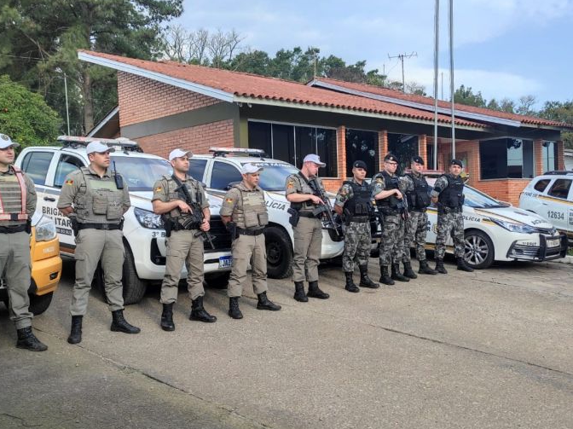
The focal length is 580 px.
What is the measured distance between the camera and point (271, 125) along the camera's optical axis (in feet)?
46.9

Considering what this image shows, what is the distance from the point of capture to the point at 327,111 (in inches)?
577

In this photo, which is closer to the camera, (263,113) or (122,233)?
(122,233)

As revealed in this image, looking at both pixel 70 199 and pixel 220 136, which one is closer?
pixel 70 199

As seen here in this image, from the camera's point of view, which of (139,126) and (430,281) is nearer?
(430,281)

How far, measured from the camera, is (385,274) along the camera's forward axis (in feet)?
26.7

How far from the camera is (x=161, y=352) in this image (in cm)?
514

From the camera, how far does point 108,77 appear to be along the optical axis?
2729 centimetres

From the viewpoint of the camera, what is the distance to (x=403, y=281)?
27.4 feet

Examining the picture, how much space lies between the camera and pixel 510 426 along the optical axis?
370 cm

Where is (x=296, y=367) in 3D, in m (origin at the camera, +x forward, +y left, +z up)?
(4.79, -0.08, -1.27)

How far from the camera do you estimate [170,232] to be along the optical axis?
19.5 ft

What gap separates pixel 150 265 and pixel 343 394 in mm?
2938

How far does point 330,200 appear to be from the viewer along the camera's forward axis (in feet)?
28.8

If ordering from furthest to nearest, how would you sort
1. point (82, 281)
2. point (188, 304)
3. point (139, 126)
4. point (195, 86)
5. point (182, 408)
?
point (139, 126) → point (195, 86) → point (188, 304) → point (82, 281) → point (182, 408)

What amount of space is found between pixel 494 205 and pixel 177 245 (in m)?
6.23

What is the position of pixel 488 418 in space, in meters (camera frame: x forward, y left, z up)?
(3.82, -1.36, -1.37)

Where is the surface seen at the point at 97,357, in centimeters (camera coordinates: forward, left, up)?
(498, 160, -122)

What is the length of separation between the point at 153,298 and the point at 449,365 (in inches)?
147

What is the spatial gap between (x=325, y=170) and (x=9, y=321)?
1074cm

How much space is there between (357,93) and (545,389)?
1787 centimetres

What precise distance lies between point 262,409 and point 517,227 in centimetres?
671

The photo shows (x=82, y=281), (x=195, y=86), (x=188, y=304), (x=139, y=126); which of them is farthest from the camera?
(x=139, y=126)
